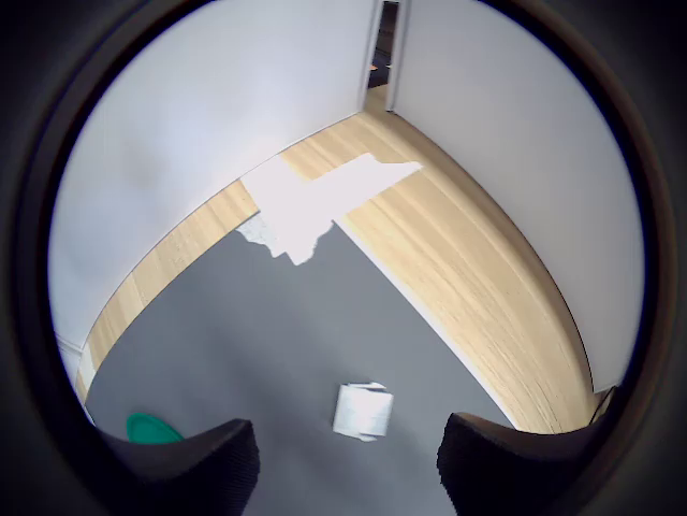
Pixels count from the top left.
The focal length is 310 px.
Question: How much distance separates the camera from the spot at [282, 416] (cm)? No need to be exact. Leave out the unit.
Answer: 13

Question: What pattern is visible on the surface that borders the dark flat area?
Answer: The bordering surface has a light wood-grain pattern.

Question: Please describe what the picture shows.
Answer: The picture shows a circular wide-angle view, with two dark gripper fingers at the bottom edge, of a small white object and a partly visible green object on a dark grey surface bordered by wood and pale panels, with a bright white patch near the far corner.

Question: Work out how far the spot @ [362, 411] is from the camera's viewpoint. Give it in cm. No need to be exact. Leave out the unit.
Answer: 13

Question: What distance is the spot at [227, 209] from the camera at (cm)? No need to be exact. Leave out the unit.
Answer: 17

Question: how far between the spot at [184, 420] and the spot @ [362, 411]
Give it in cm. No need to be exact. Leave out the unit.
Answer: 10

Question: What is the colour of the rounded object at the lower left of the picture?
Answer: The rounded object at the lower left is green.

